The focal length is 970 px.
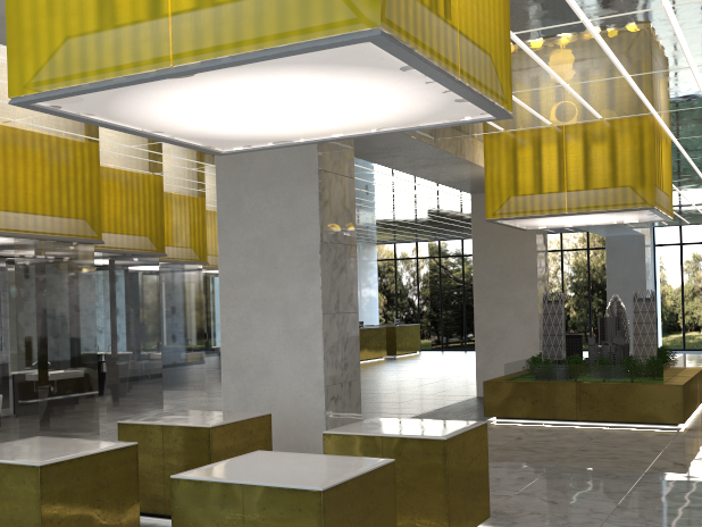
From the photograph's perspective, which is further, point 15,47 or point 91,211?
point 91,211

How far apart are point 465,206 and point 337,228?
22014mm

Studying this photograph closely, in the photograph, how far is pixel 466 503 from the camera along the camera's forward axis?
1027 cm

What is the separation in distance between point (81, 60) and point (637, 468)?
11.0 m

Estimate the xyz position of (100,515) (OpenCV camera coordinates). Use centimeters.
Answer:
(-231, 235, 870)

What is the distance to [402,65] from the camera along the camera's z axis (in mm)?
7201

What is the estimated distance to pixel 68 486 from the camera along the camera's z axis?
8275 mm

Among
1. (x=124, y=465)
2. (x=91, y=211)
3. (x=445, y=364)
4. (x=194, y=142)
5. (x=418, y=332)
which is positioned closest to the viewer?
(x=124, y=465)

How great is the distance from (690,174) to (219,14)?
2513 cm

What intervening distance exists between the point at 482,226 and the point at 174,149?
974cm

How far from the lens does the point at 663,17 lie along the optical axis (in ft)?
43.2

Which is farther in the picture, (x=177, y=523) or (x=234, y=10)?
(x=177, y=523)

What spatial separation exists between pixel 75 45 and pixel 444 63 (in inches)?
108

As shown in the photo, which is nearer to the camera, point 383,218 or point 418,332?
point 383,218

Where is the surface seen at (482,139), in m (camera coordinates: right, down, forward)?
(2.64, -2.58, 21.53)

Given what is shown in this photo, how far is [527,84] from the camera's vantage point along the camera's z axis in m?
16.5

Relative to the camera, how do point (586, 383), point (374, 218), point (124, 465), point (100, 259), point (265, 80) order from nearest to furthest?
point (265, 80) → point (124, 465) → point (586, 383) → point (100, 259) → point (374, 218)

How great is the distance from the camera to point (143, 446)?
36.1 ft

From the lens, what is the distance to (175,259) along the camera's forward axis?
90.5 feet

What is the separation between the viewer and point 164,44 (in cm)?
685

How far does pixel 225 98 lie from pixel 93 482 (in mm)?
3696

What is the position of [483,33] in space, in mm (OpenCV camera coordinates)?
(1054, -1900, 8581)

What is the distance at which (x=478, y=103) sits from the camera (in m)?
8.67
